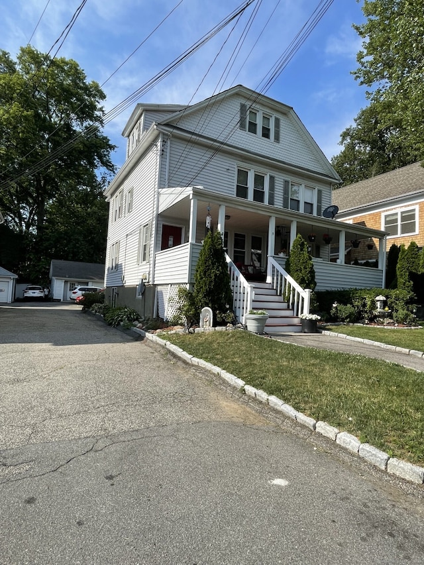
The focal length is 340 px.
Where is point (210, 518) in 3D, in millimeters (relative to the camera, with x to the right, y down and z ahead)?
(-11, 1515, 2174)

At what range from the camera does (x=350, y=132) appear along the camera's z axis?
34969mm

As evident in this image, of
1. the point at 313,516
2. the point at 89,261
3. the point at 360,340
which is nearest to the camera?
the point at 313,516

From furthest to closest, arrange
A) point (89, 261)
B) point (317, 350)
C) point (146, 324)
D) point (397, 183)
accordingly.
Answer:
point (89, 261) → point (397, 183) → point (146, 324) → point (317, 350)

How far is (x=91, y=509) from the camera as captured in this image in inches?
87.0

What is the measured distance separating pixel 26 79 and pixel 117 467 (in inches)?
1498

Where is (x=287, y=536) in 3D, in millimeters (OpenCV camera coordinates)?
(456, 1529, 2033)

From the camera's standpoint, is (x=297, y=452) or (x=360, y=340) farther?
(x=360, y=340)

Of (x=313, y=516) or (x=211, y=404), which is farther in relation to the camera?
(x=211, y=404)

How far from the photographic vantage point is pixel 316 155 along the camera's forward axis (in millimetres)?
17297

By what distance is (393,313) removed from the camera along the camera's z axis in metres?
11.8

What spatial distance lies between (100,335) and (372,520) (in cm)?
865

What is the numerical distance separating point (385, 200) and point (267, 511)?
19.2 metres

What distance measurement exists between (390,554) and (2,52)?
42402 mm

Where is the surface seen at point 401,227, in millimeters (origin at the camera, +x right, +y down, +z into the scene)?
(9845, -2862, 17609)

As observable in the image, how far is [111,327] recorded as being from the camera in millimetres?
11914

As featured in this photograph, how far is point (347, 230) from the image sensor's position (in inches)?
530

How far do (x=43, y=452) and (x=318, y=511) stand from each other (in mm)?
2296

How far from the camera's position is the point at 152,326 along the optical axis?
1036cm

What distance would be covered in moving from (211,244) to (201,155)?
6144 mm

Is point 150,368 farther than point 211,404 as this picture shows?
Yes

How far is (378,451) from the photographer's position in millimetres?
2988

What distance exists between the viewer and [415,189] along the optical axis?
17250 millimetres
